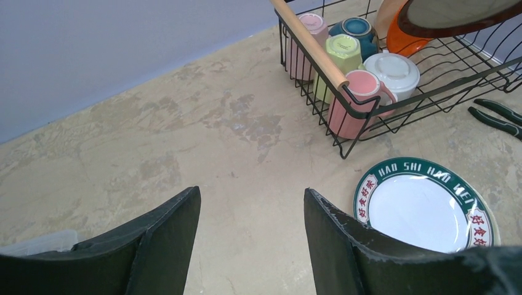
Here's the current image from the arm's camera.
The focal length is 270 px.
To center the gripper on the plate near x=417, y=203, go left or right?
Right, that's it.
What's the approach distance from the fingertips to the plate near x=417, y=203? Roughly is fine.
The plate near x=417, y=203 is 142 mm ahead.
